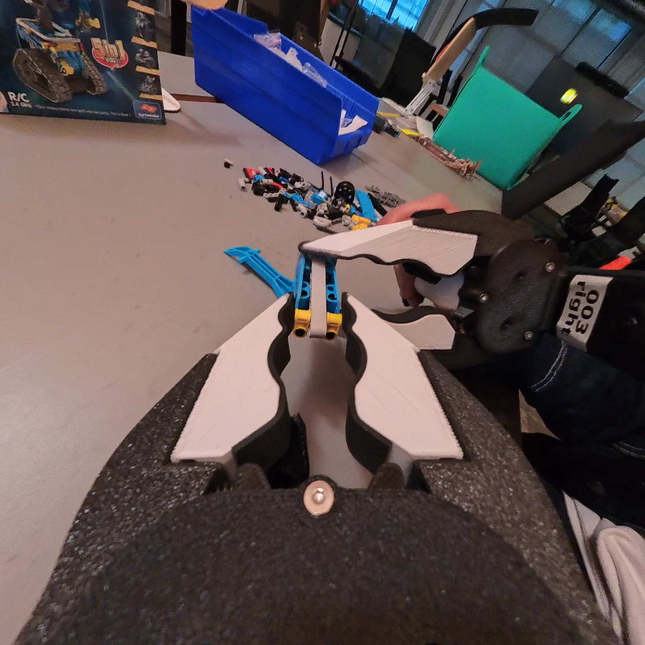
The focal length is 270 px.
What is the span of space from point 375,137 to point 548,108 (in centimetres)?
593.3

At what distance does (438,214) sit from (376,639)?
0.549ft

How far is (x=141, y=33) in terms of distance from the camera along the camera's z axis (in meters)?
0.29

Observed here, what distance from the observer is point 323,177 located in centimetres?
45.9

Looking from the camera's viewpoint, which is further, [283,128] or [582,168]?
[582,168]

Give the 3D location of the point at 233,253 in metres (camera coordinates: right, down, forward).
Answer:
(-0.082, -0.064, 0.248)

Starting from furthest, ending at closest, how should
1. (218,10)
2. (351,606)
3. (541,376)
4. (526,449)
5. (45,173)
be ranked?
(218,10) > (526,449) > (541,376) > (45,173) > (351,606)

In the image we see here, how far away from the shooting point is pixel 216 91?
1.546 feet

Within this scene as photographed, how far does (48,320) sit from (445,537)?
0.722 feet

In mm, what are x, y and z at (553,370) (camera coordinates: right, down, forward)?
(226, 47, 265)

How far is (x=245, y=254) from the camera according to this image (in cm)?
24.2

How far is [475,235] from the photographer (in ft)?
0.51

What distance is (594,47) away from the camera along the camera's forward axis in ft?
13.73

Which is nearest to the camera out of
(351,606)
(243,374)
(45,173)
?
(351,606)

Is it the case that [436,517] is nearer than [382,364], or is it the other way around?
[436,517]

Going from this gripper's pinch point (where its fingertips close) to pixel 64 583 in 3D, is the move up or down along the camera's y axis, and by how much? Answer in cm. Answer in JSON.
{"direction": "down", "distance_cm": 5.7}

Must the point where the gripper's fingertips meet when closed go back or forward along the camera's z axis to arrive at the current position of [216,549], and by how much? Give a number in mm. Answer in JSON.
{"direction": "back", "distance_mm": 108}

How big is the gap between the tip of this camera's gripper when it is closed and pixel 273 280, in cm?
10.1

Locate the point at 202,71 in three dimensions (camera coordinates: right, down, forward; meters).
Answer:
(-0.203, -0.425, 0.458)

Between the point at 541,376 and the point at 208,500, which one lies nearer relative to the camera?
the point at 208,500

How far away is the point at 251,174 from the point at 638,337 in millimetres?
388

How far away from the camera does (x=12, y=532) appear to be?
4.30 inches

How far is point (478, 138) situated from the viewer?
1092 millimetres

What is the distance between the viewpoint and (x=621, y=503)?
0.26 meters

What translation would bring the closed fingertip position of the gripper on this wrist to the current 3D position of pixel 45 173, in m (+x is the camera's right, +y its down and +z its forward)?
(-0.232, -0.110, 0.074)

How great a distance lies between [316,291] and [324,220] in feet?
0.79

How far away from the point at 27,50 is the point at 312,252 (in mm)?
332
